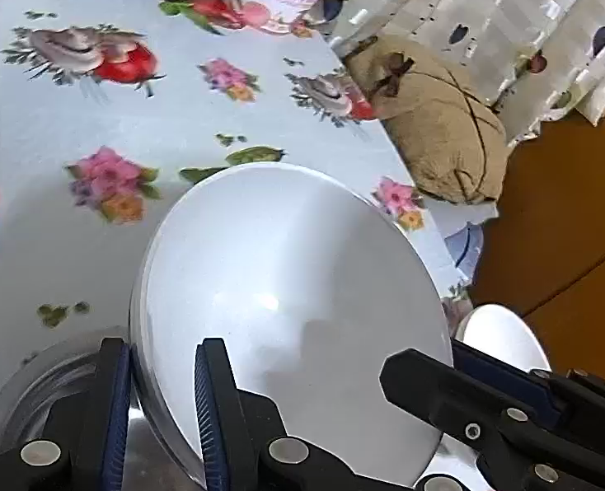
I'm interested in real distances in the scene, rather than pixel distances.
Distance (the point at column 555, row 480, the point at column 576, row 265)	96 cm
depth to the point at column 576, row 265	92 cm
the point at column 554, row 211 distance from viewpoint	95 cm
